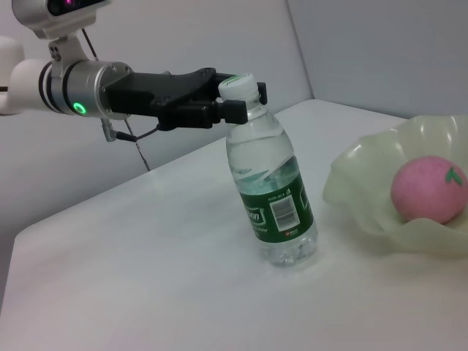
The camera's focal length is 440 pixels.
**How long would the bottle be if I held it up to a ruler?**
close to 18cm

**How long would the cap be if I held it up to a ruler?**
close to 3cm

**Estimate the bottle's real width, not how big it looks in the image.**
I'd estimate 6cm.

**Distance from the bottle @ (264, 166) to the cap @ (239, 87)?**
Somewhere around 7cm.

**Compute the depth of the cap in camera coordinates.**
About 36cm.

